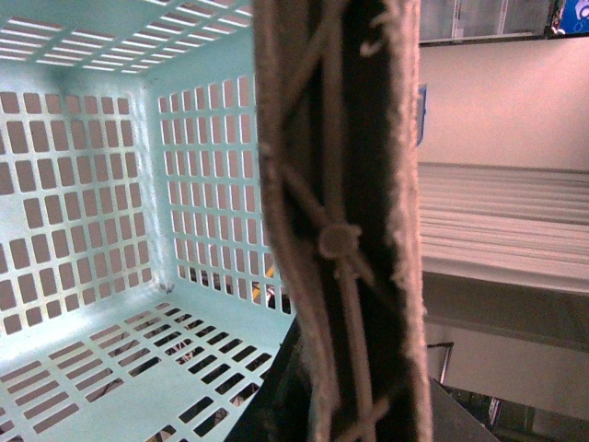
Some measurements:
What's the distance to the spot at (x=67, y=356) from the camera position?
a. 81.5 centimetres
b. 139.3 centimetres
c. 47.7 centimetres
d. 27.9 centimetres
d.
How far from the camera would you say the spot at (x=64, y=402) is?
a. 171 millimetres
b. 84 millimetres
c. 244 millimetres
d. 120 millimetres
c.
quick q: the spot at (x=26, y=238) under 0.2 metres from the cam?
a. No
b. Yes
a.
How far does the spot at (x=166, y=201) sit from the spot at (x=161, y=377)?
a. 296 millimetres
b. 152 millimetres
b.
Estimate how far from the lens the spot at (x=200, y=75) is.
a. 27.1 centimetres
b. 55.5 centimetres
a.
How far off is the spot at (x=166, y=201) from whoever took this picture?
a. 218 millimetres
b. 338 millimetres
b.
